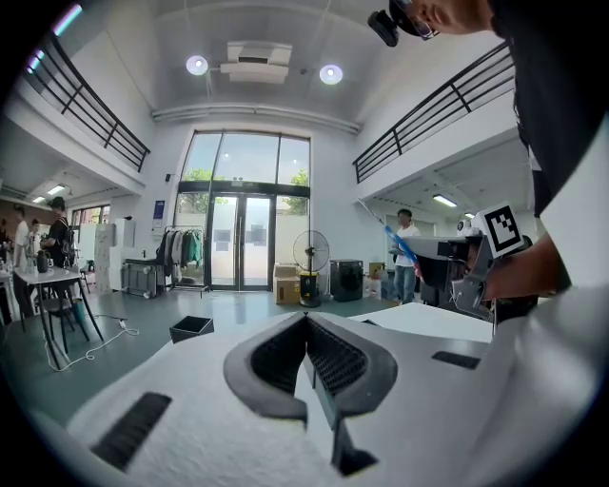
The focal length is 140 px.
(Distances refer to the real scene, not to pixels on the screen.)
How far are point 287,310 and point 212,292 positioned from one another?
2.022m

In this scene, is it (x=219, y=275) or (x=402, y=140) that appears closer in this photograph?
(x=402, y=140)

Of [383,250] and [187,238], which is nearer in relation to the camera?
[187,238]

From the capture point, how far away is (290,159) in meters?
3.882

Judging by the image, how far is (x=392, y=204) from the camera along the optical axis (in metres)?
4.409

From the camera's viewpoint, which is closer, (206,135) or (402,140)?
(402,140)

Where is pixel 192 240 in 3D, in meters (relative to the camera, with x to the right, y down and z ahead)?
(-2.394, -0.052, 2.616)

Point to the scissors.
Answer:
(400, 243)

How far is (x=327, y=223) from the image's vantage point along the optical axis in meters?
3.774

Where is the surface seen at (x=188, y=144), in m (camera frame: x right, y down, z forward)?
(-3.367, -2.868, 2.996)

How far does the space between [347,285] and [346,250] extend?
3.884ft

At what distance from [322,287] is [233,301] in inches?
83.09

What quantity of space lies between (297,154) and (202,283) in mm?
4522

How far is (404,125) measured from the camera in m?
2.152

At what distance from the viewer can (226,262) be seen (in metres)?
3.338

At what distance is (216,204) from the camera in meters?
3.323

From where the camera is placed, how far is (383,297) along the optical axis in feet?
10.354

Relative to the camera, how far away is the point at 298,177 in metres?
3.906
